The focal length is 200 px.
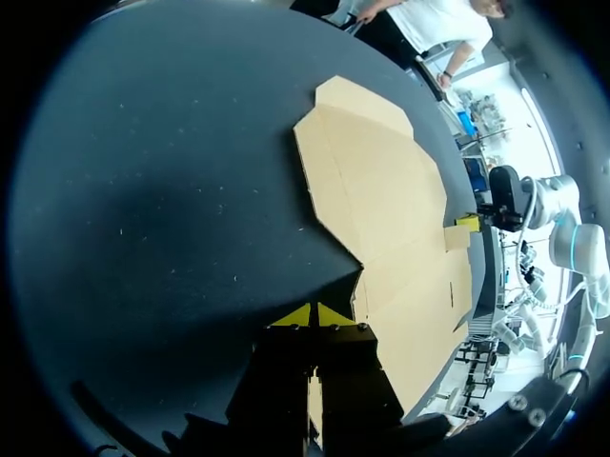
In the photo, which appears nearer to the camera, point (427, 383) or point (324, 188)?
point (324, 188)

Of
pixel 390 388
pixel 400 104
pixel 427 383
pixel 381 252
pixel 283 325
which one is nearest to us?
pixel 390 388

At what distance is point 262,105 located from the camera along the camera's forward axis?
4.74 inches

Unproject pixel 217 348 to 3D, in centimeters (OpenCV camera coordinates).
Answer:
(-4.9, 5.9, 8.3)

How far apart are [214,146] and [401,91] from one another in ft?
1.281

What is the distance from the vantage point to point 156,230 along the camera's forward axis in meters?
0.076

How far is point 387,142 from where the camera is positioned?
202 mm

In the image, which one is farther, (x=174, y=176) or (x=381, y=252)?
(x=381, y=252)

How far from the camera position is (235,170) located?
4.11 inches

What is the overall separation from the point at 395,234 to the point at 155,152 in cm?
19.5

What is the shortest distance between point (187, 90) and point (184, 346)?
0.156 m

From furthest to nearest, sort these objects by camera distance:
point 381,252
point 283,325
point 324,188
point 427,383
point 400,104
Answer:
point 400,104 → point 427,383 → point 381,252 → point 324,188 → point 283,325

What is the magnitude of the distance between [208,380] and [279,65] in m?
0.247

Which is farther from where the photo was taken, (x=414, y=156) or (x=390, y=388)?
(x=414, y=156)

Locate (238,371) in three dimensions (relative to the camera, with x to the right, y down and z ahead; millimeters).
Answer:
(-41, 74, 85)

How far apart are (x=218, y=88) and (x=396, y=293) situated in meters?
0.223

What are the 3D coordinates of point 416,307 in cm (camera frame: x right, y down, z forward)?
(11.1, 7.7, 18.6)

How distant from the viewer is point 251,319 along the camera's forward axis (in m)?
0.096

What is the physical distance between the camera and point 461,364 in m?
2.394

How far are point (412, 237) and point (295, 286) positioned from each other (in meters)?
0.142

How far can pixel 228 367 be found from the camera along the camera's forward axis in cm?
8.3

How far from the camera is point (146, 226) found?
0.239 ft

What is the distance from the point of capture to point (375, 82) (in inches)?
9.31
